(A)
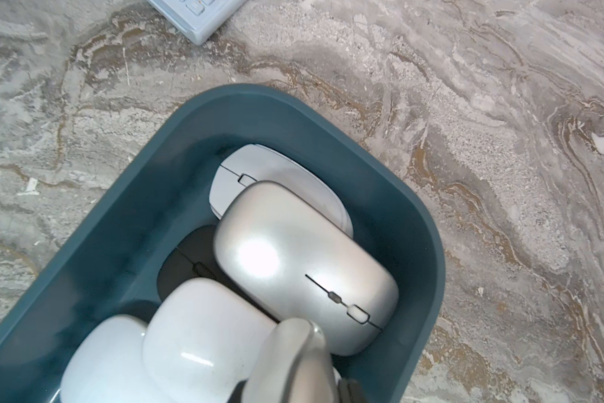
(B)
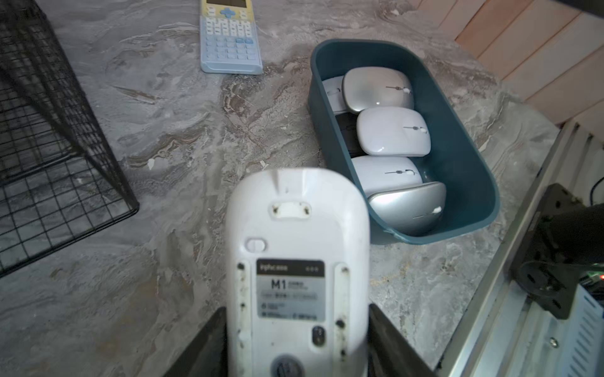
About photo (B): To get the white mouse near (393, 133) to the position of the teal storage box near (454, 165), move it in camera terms 8 centimeters to the right, 3 centimeters down and 2 centimeters forward.
